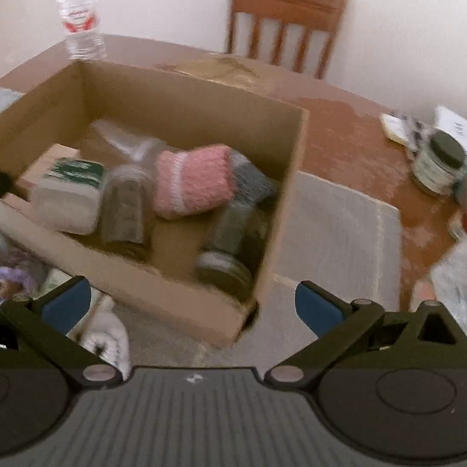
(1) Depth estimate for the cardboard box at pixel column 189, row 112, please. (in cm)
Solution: 35.0 centimeters.
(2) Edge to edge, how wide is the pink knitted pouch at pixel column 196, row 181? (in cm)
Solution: 7.6 centimeters
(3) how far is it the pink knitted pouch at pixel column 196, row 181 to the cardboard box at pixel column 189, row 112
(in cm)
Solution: 9.9 centimeters or so.
